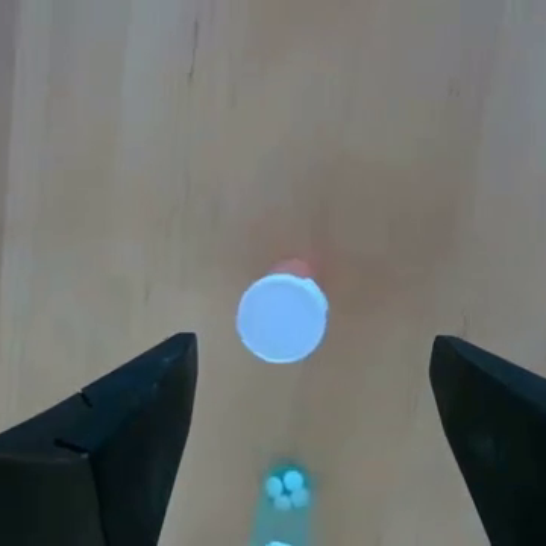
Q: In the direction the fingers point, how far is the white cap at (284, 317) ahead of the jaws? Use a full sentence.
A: In the pointing direction, the distance still to close between the jaws and the white cap at (284, 317) is 0.034 metres.
